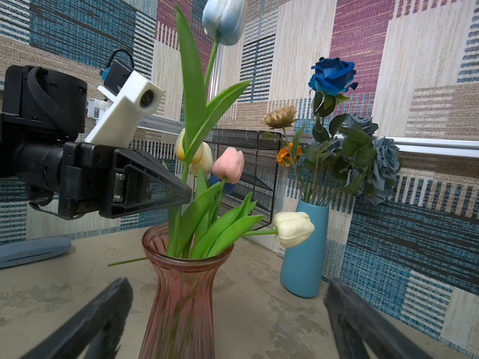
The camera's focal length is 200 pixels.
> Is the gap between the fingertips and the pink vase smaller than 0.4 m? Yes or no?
Yes.
